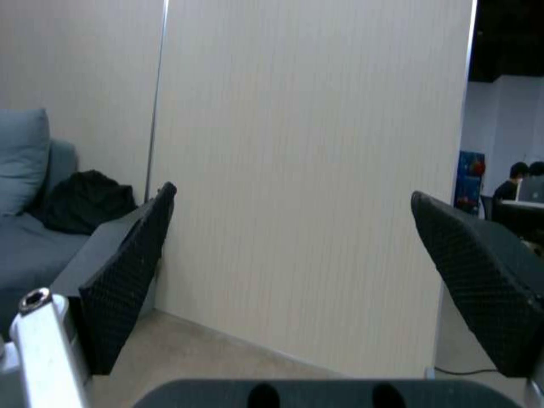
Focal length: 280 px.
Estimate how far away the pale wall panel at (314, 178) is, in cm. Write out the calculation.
True size ≈ 127.1 cm
Opposite edges: (153, 163), (451, 191)
Apparent size = sqrt((451 - 153)^2 + (191 - 163)^2) = 299 px
Depth = focal length * true size / apparent size = 280 * 127.1 / 299 = 119.0 cm
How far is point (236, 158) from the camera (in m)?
1.224
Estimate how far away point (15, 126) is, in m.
1.197
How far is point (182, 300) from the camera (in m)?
1.298
